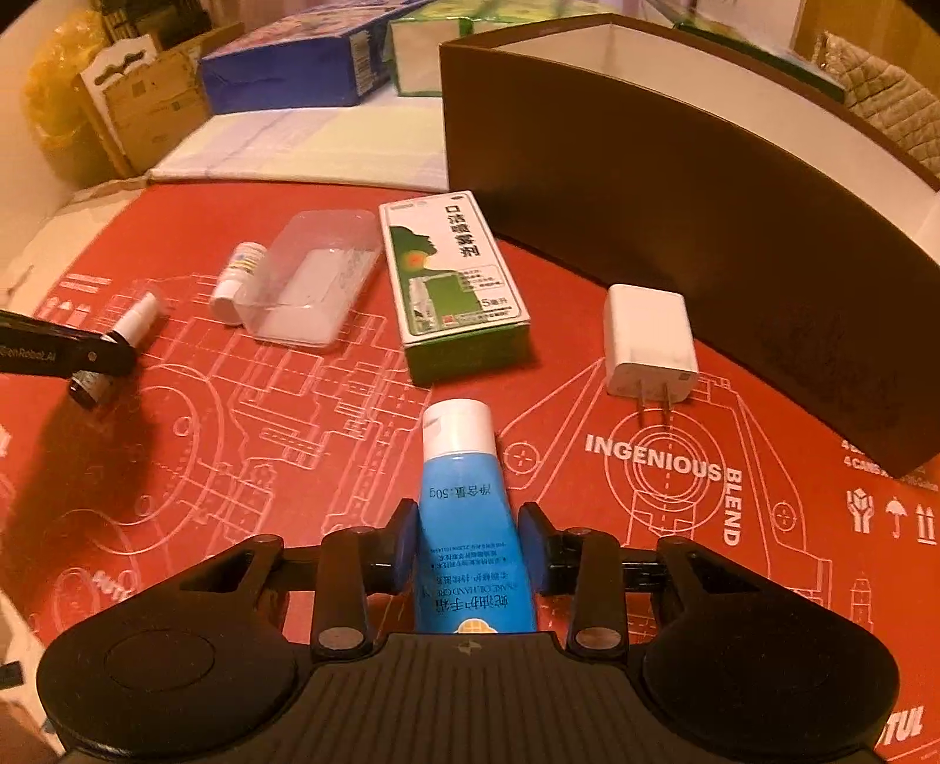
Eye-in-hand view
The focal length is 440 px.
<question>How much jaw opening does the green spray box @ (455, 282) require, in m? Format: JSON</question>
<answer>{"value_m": 0.05}</answer>
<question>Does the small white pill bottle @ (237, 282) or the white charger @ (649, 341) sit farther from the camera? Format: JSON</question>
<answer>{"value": "small white pill bottle"}</answer>
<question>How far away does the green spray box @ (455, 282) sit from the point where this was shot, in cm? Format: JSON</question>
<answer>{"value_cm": 20}</answer>
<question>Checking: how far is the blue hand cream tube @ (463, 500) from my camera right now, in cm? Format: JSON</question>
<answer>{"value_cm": 13}</answer>
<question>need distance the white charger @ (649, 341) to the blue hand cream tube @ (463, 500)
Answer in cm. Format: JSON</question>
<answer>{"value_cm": 11}</answer>
